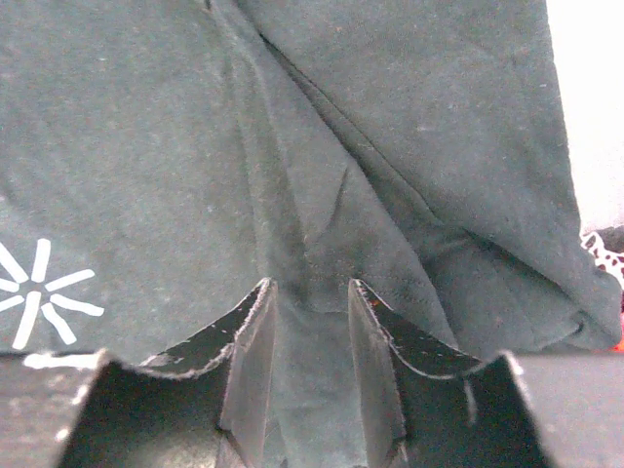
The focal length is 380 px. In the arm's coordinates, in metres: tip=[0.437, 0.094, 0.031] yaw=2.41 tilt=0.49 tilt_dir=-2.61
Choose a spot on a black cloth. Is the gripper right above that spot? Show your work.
Black cloth: at (196, 151)
Going straight down, the gripper lands at: (308, 277)
Offset right in the picture ≈ -0.040 m
Offset up in the picture ≈ 0.052 m
Picture right, in the arm's axes = (cos(yaw), sin(yaw)) = (cos(2.41), sin(2.41)) = (-0.744, 0.668)
Picture up, in the arm's axes = (-sin(yaw), cos(yaw)) = (-0.668, -0.744)
Move = offset right × picture right + offset up × picture up = -0.040 × (-0.744, 0.668) + 0.052 × (-0.668, -0.744) = (-0.005, -0.065) m
Target = tip + move = (0.437, 0.094) + (-0.005, -0.065) = (0.432, 0.029) m
Distance to move = √((-0.005)² + (-0.065)²) = 0.065 m
Lined up (within 0.02 m)? 0.065 ≥ 0.02, so no
